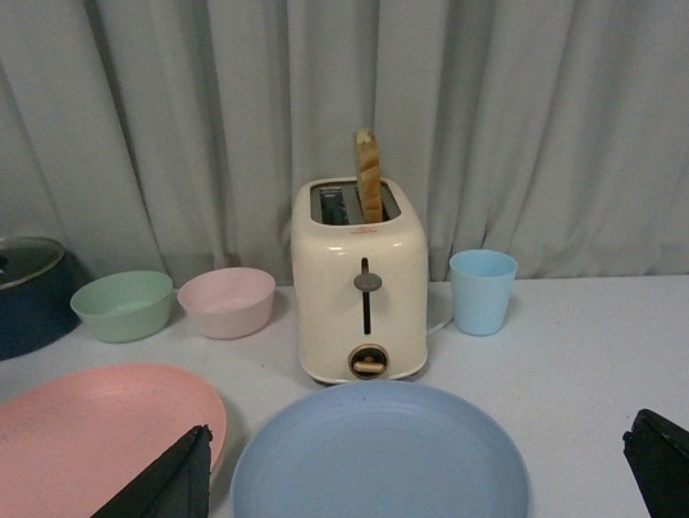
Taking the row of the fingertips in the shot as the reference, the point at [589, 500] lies below it.
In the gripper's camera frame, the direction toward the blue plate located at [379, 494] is down.
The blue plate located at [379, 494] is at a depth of 402mm.
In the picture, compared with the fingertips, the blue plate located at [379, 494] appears lower.
